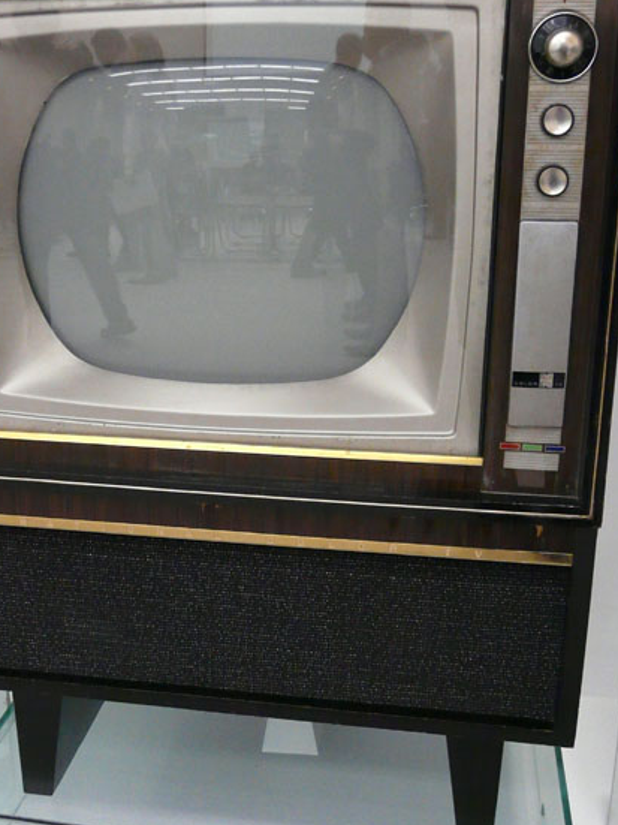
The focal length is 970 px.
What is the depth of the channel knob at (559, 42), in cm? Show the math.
Endpoints: (563, 11), (563, 83)
Actual span ≈ 7.0 cm
Span in pixels = 83 - 11 = 72 px
Distance from the camera = focal length * actual span / span in pixels = 970 * 7.0 / 72 = 94.3 cm
